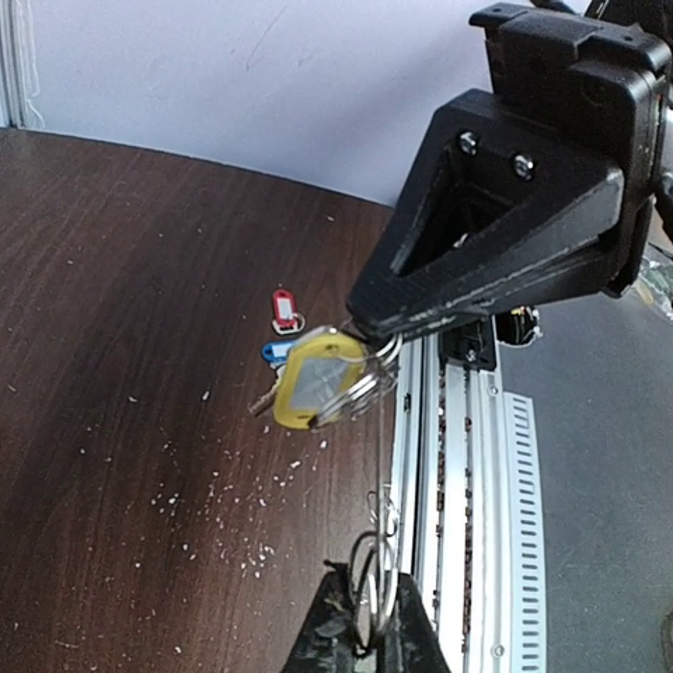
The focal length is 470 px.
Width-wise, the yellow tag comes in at 1.7 cm.
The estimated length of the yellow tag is 3.0 cm.
